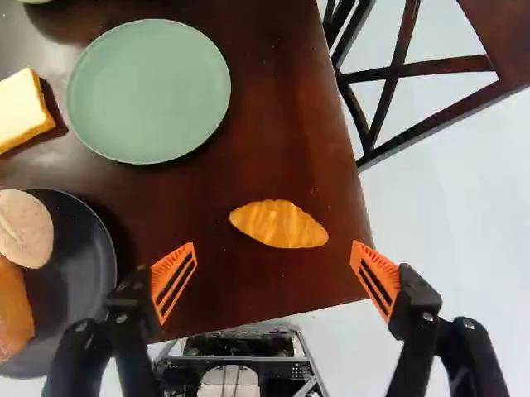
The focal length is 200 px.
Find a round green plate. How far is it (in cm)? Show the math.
Pixel: (150, 91)
Edges: (66, 91), (230, 91)
Span in the image = 230 - 66 = 164 px
Actual span ~ 25.9 cm
Depth = focal length * actual span / span in the image = 200 * 25.9 / 164 = 31.6 cm
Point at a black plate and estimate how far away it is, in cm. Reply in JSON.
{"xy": [71, 264], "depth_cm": 27.3}
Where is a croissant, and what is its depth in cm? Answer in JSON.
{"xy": [279, 225], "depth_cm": 26.1}
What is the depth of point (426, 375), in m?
0.08
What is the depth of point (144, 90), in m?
0.31
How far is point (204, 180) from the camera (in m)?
0.31
